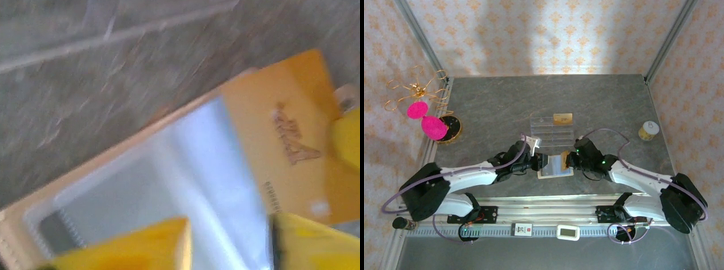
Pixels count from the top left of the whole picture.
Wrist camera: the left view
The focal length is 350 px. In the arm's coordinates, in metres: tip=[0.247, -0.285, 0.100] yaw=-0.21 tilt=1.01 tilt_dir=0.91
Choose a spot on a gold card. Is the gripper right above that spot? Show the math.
Gold card: at (294, 143)
Where the gripper would land: (126, 243)
Error right in the image ≈ 0.066 m
Error up in the image ≈ 0.046 m
Image right, in the arm's axes = (cos(yaw), sin(yaw)) = (cos(-0.21), sin(-0.21)) = (0.978, -0.208)
Image up, in the arm's axes = (-sin(yaw), cos(yaw)) = (0.208, 0.978)
Move = error right * image right + error up * image up = 0.066 * (0.978, -0.208) + 0.046 * (0.208, 0.978) = (0.074, 0.031) m
New position = tip + move = (0.247, -0.285) + (0.074, 0.031) = (0.321, -0.254) m
Length of the move = sqrt(0.074^2 + 0.031^2) = 0.080 m
Lined up (within 0.02 m)? 0.080 >= 0.02, so no
